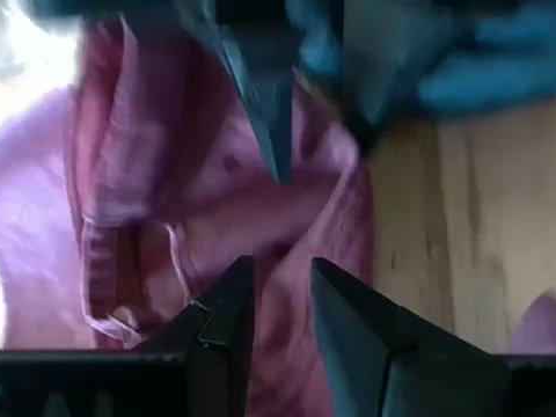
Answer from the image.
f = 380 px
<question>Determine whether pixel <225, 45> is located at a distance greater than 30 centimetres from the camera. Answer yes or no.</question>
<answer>No</answer>
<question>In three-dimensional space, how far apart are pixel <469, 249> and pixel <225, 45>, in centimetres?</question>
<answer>About 12.5 centimetres</answer>
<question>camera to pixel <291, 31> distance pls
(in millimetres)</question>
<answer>About 122 millimetres</answer>
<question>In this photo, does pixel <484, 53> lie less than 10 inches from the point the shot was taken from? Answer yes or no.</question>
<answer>Yes</answer>
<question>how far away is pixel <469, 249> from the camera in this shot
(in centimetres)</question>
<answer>About 15.9 centimetres</answer>
